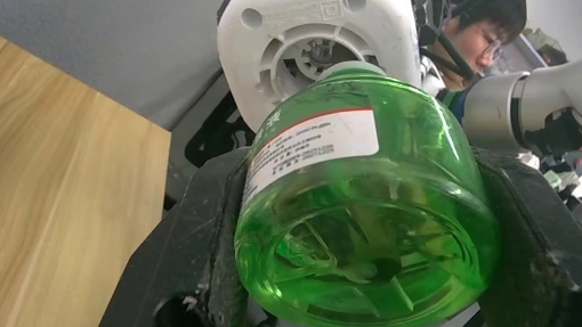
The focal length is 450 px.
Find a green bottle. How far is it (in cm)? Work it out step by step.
Location: (388, 228)
Edge pixels: (248, 181), (495, 223)
Apparent size = √((495 − 248)² + (223 − 181)²) = 251 px
Actual size ≈ 3.9 cm
Distance = focal length × actual size ÷ apparent size = 450 × 3.9 ÷ 251 = 7.0 cm
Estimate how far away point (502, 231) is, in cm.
7.1
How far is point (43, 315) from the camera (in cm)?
30.8
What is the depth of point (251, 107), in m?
0.13
